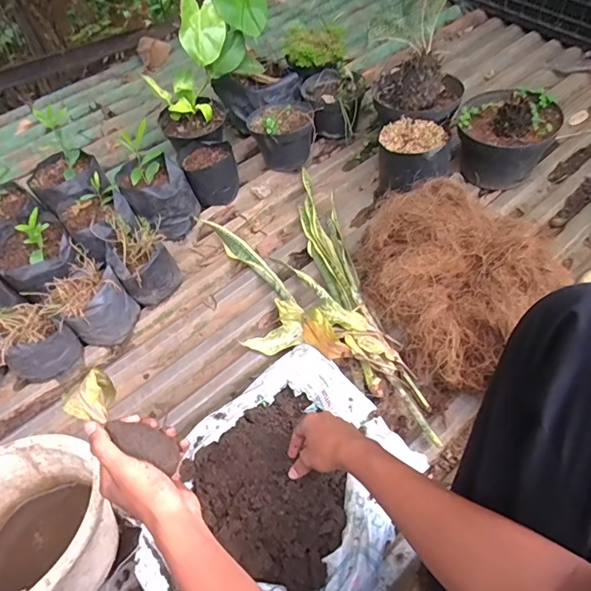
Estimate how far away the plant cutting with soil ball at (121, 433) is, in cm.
46.8
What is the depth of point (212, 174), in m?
1.057
